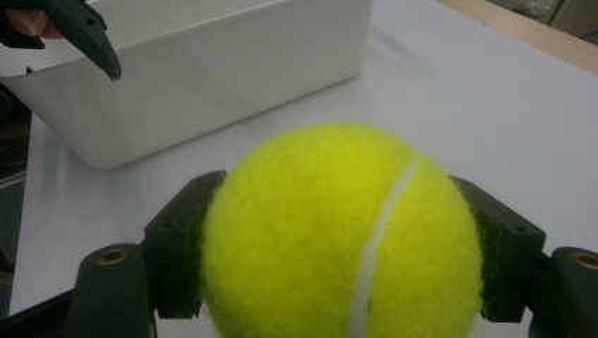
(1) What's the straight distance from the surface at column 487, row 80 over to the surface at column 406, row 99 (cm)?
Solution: around 8.7 cm
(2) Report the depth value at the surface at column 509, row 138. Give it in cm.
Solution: around 24.9 cm
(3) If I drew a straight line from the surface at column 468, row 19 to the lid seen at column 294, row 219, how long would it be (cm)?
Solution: No lid in view, so I can't say.
